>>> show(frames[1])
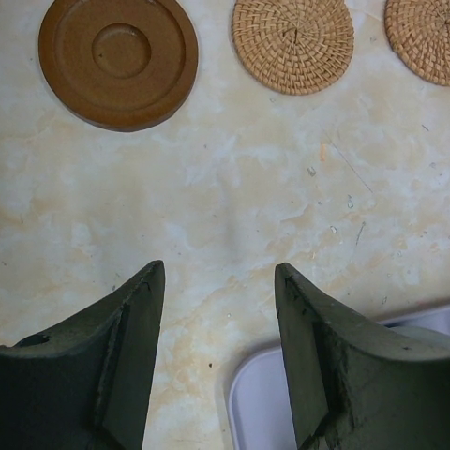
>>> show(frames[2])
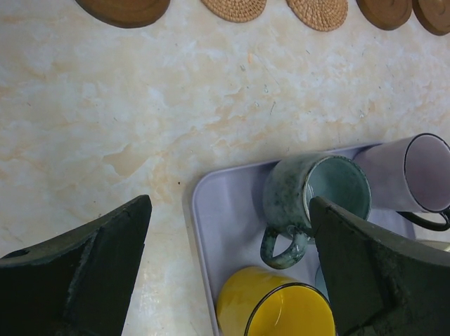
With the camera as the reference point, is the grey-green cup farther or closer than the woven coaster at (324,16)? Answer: closer
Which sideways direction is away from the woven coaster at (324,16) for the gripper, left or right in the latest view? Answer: left
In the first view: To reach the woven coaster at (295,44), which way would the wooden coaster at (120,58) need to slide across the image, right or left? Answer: right
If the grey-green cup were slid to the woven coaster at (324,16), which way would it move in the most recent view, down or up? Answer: up
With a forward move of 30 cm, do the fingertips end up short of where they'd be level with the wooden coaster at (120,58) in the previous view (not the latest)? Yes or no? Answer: no
